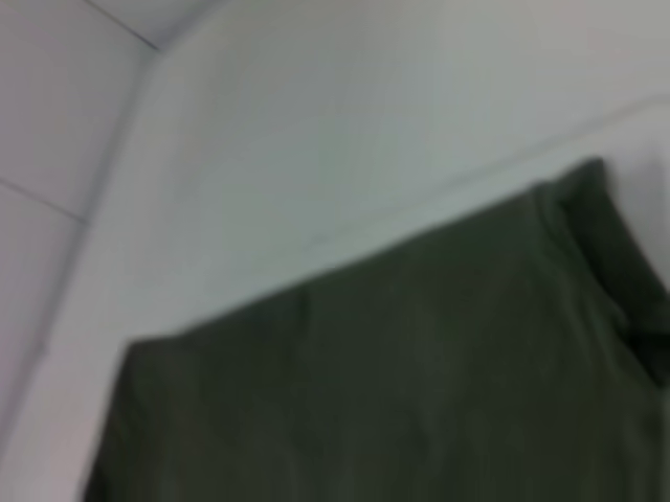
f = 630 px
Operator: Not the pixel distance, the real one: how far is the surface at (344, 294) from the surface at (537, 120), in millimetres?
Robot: ~184 millimetres.
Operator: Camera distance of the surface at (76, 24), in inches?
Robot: ~45.1 inches.
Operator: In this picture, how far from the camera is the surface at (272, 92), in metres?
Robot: ~0.764 metres.
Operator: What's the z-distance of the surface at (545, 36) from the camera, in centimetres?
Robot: ~45.6 centimetres.
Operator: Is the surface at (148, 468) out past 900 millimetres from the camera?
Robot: No.
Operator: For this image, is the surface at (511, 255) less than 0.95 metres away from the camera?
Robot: Yes.
